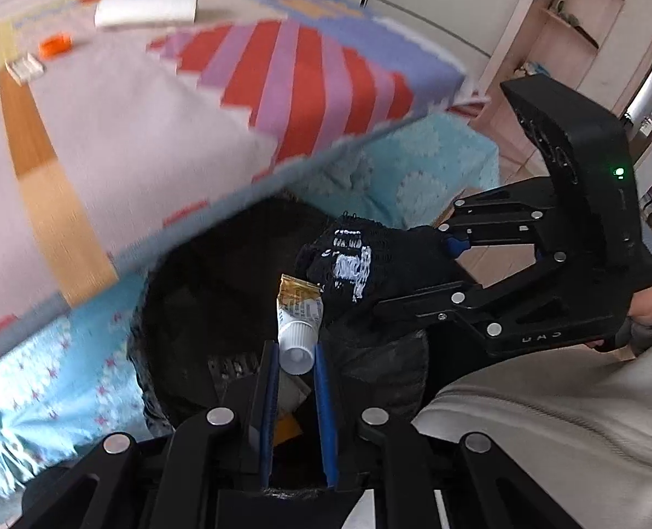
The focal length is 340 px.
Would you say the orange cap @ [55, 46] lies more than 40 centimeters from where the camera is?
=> no
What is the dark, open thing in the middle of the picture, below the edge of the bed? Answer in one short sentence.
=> It is a bin lined with a black plastic bag.
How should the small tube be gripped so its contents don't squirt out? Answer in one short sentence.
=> Grip it gently by its hard white cap rather than squeezing the soft body.
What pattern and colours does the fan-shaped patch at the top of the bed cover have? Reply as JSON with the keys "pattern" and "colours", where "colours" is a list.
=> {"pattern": "stripes", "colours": ["red", "purple"]}
